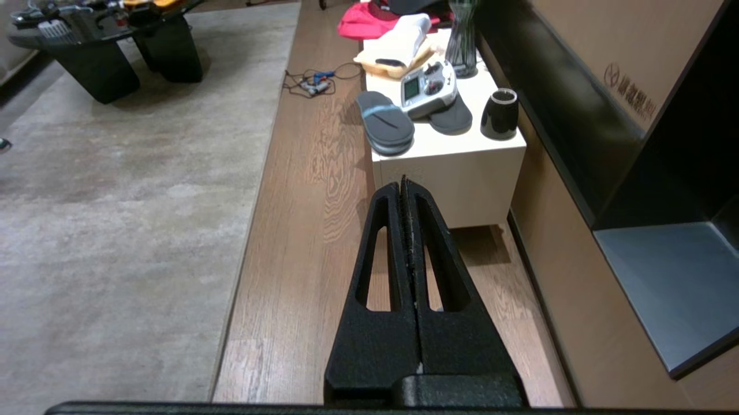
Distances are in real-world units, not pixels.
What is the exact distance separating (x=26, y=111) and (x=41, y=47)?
0.578 m

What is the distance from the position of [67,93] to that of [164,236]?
1419 millimetres

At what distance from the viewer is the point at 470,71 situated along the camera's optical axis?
113.2cm

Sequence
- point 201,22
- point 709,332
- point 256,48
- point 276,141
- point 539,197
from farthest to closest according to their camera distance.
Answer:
1. point 201,22
2. point 256,48
3. point 276,141
4. point 539,197
5. point 709,332

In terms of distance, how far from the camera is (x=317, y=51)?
2.167 metres

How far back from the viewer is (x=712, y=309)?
1.939ft

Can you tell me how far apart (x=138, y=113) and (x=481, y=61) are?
65.28 inches

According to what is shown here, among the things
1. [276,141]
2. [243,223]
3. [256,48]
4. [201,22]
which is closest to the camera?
[243,223]

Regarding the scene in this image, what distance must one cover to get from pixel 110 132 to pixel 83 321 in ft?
3.381

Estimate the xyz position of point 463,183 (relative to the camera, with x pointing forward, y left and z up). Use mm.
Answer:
(982, -246, 53)

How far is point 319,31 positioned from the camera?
2.352 m

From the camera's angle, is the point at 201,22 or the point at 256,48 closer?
the point at 256,48

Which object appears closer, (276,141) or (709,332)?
(709,332)

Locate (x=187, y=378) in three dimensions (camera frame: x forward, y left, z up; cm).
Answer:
(96.5, 47.5, -46.0)

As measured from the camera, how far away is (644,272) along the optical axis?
2.137 feet

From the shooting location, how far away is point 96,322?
110.2 centimetres

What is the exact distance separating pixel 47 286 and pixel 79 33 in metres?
1.084

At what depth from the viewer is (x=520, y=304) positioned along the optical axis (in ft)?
3.405

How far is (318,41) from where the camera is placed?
226.2 centimetres

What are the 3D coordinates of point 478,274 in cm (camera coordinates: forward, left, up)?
(111.7, -32.6, -21.2)

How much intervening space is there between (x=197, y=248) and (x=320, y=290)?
47.2 cm

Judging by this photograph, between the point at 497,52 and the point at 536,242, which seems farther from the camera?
the point at 497,52

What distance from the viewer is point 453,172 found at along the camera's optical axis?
94.8 cm
